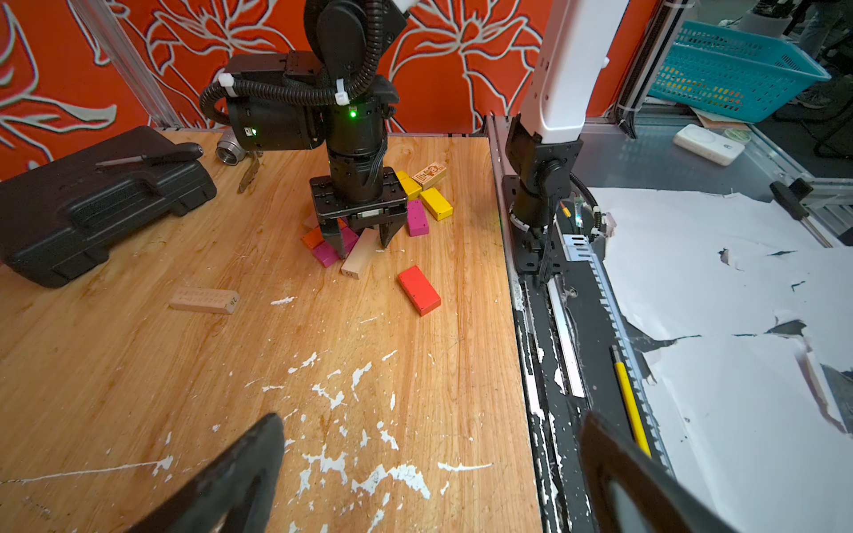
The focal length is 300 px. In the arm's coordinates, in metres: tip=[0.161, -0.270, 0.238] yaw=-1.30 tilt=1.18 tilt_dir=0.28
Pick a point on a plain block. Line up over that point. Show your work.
Plain block: at (419, 224)
Spot straight below the gripper: (438, 494)
Gap right in the picture: about -0.022 m
Gap up in the picture: about 0.304 m
Picture right, in the arm's axes = (cos(yaw), sin(yaw)) = (cos(-1.30), sin(-1.30)) = (0.267, -0.964)
Picture up, in the arm's axes = (-sin(yaw), cos(yaw)) = (0.964, 0.267)
Move = gap right * picture right + gap up * picture up = -0.022 * (0.267, -0.964) + 0.304 * (0.964, 0.267) = (0.287, 0.102) m
New position = tip + move = (0.161, -0.270) + (0.287, 0.102) = (0.448, -0.168) m
Distance to move = sqrt(0.287^2 + 0.102^2) = 0.305 m
Lined up before the move (within 0.02 m)? 0.305 >= 0.02, so no
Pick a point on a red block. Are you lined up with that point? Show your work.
Red block: at (424, 298)
Spot straight below the gripper: (438, 494)
Gap right in the picture: about -0.012 m
Gap up in the picture: about 0.183 m
Picture right, in the arm's axes = (cos(yaw), sin(yaw)) = (cos(-1.30), sin(-1.30)) = (0.267, -0.964)
Picture up, in the arm's axes = (-sin(yaw), cos(yaw)) = (0.964, 0.267)
Move = gap right * picture right + gap up * picture up = -0.012 * (0.267, -0.964) + 0.183 * (0.964, 0.267) = (0.173, 0.060) m
New position = tip + move = (0.161, -0.270) + (0.173, 0.060) = (0.334, -0.210) m
Distance to move = sqrt(0.173^2 + 0.060^2) = 0.183 m
Lined up (within 0.02 m)? 0.183 >= 0.02, so no
